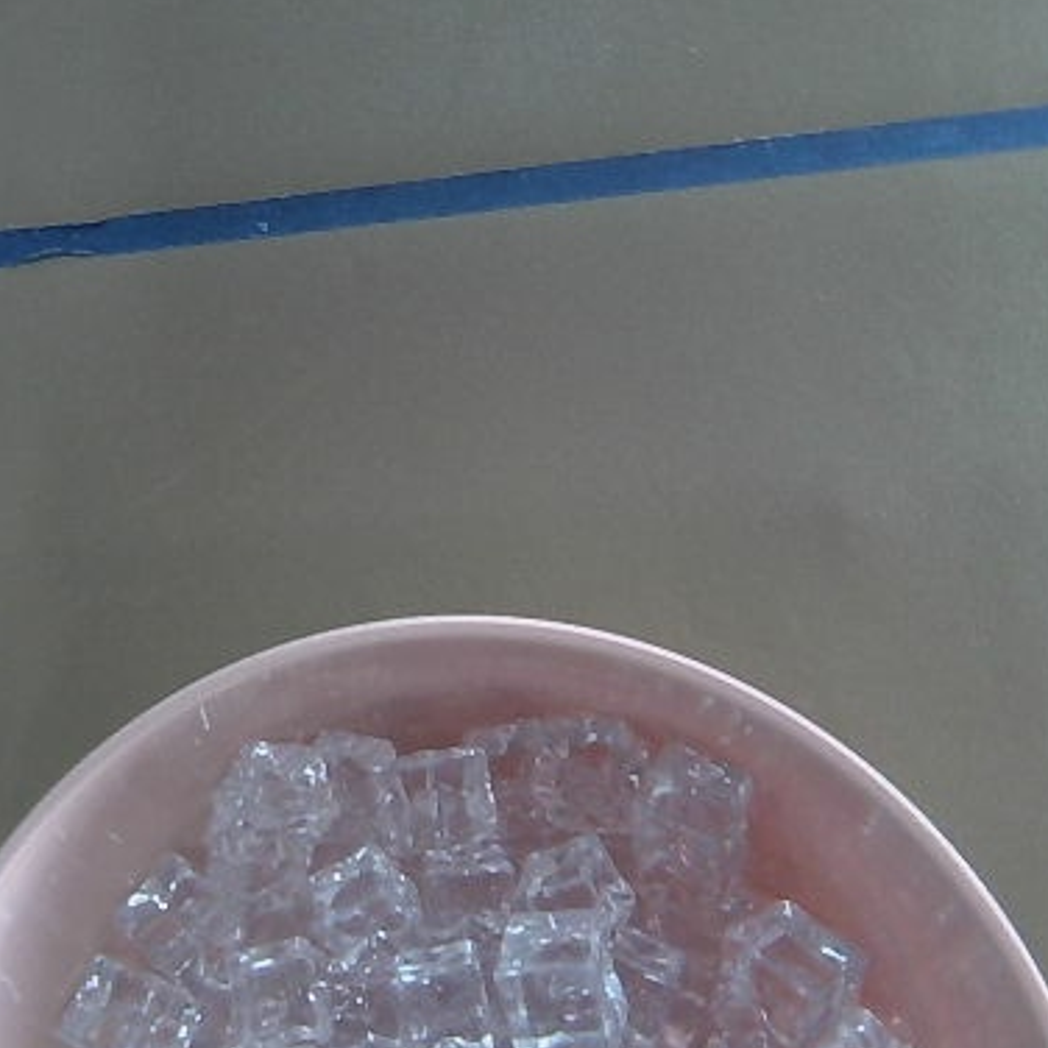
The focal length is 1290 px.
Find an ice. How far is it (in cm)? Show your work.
Location: (792, 974)
Edges: (733, 1043), (821, 928)
Apparent size = sqrt((821 - 733)^2 + (1043 - 928)^2) = 145 px
Physical size: about 3.0 cm
Distance = focal length * physical size / apparent size = 1290 * 3.0 / 145 = 26.7 cm
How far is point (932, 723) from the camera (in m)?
0.306
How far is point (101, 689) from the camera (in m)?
0.329
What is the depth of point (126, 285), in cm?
33.9
